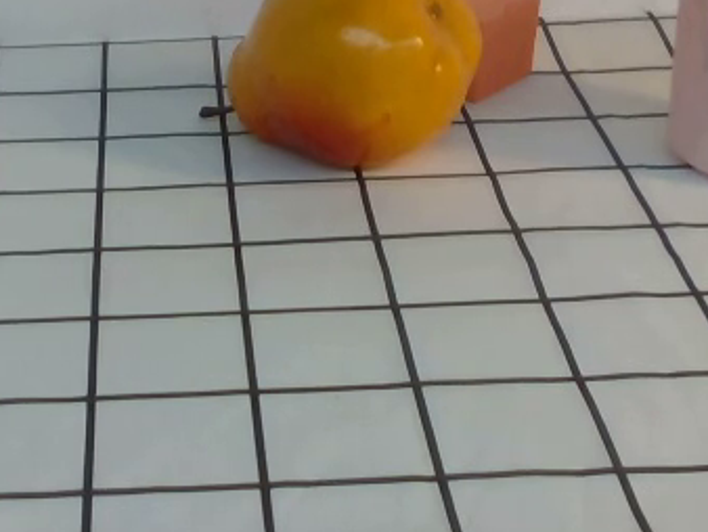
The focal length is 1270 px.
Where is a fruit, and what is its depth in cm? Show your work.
Pixel: (355, 65)
Opposite edges: (267, 0), (457, 111)
Size in pixels = sqrt((457 - 267)**2 + (111 - 0)**2) = 220 px
True size ~ 8.0 cm
Distance = focal length * true size / size in pixels = 1270 * 8.0 / 220 = 46.2 cm
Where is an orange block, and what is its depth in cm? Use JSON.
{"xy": [507, 5], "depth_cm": 51.5}
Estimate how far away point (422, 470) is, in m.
0.359
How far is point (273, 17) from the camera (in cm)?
46.2
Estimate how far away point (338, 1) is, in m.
0.440
